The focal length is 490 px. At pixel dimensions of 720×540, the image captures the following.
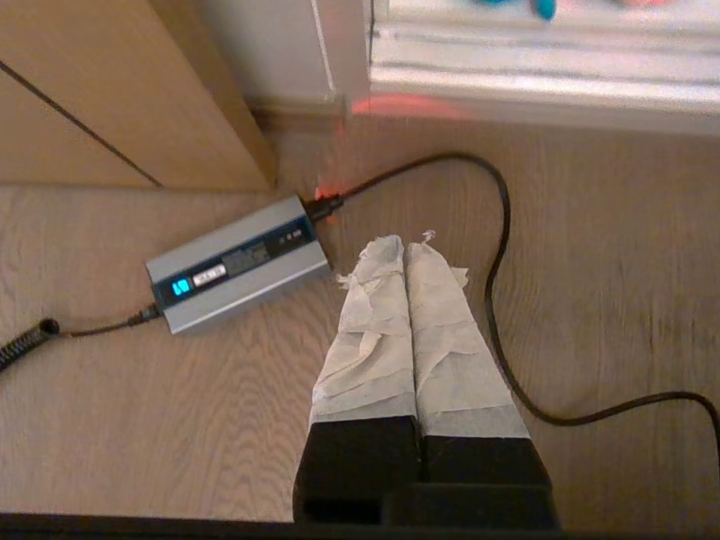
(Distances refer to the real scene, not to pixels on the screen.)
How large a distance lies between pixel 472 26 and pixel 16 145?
56.1 centimetres

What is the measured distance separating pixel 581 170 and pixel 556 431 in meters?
0.34

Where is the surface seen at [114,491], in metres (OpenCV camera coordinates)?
(-0.313, 0.283, 0.606)

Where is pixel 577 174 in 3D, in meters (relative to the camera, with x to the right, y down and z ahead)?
(0.288, -0.127, 0.648)

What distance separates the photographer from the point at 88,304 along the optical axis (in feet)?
2.13

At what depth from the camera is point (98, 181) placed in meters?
0.64

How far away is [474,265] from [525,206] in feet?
0.35

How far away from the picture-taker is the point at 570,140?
2.153ft

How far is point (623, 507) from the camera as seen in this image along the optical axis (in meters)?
0.57

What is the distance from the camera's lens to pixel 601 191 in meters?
0.64

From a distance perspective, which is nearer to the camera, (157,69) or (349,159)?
(157,69)

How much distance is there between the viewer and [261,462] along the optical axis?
0.60 m

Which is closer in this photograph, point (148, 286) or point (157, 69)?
point (157, 69)

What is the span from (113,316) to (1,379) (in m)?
0.17

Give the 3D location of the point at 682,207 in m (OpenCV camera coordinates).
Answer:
(0.419, -0.081, 0.633)

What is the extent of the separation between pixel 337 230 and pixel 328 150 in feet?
0.38

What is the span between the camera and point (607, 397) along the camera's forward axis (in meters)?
0.59

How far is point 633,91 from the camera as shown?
597 millimetres

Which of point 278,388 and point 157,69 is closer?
point 157,69

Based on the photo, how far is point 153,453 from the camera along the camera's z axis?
0.61 metres

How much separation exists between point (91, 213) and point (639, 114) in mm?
742
